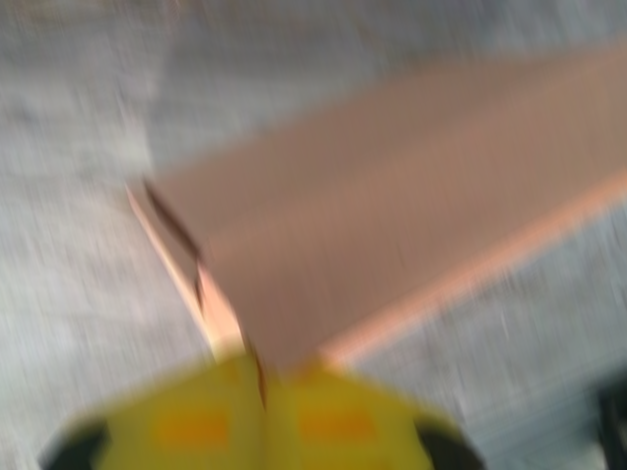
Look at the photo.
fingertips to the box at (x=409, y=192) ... Right: 3.3 centimeters, up: 2.5 centimeters, forward: 2.8 centimeters.
